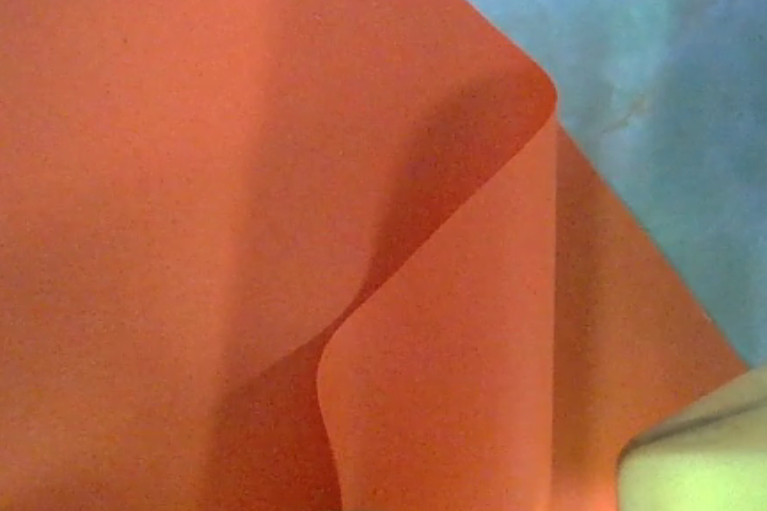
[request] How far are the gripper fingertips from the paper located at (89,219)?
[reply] 50 millimetres.
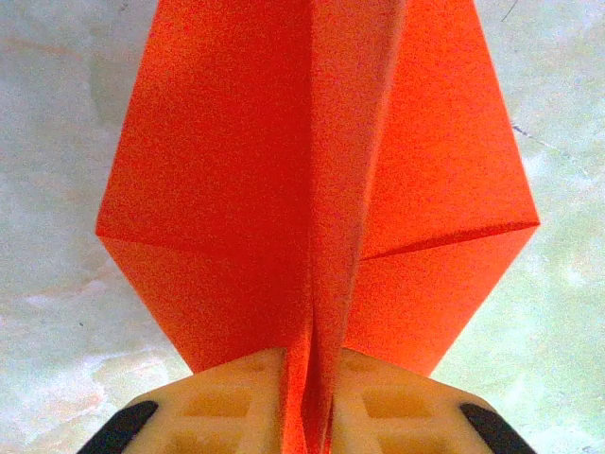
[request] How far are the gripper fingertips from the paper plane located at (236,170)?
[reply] 47 millimetres.
